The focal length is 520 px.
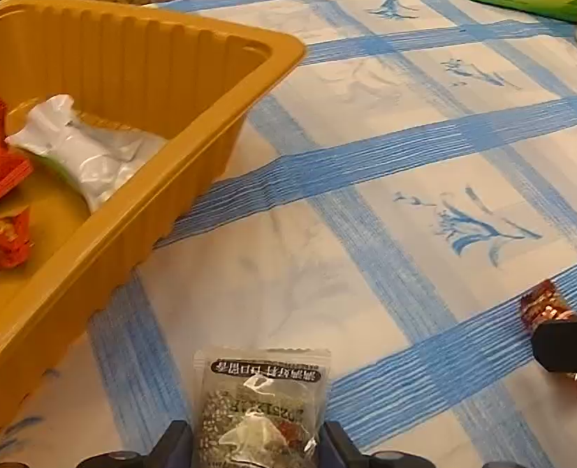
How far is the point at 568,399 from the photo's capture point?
7.07 inches

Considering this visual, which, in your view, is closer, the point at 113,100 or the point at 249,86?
the point at 249,86

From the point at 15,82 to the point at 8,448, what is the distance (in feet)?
0.768

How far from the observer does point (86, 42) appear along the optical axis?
0.880 feet

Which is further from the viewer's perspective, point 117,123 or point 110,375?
point 117,123

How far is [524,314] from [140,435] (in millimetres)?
156

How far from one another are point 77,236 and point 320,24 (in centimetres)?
30.5

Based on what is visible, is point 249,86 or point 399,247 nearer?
point 249,86

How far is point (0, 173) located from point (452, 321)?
0.728 ft

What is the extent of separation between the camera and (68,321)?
171 millimetres

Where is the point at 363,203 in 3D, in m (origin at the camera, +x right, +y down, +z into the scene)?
(0.036, -0.015, 0.247)

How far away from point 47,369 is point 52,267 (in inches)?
2.53

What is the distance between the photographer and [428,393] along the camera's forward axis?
0.594ft

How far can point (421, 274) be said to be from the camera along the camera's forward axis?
0.719ft

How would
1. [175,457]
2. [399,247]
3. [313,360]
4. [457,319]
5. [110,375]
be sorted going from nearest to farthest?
[175,457]
[313,360]
[110,375]
[457,319]
[399,247]

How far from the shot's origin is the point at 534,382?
185mm

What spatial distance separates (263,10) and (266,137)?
17.5 cm

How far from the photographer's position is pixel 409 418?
17.4 centimetres

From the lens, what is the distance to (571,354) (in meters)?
0.163

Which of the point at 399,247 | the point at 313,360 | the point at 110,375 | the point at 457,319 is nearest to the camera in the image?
the point at 313,360

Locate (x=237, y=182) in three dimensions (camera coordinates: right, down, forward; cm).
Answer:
(-2.5, -2.6, 25.4)

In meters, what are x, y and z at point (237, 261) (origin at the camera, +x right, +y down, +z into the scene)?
(-0.022, 0.012, 0.220)

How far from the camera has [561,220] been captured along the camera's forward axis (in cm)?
24.9
